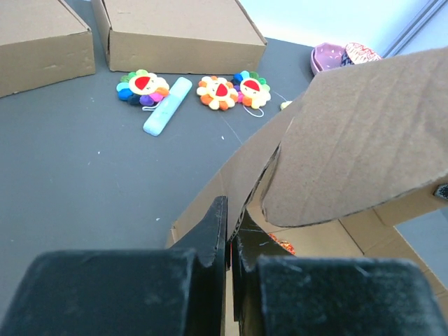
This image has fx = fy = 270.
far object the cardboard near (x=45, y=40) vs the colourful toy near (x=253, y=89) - The colourful toy.
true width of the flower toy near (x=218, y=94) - 2.6 in.
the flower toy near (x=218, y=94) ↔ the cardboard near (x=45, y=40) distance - 9.0 in.
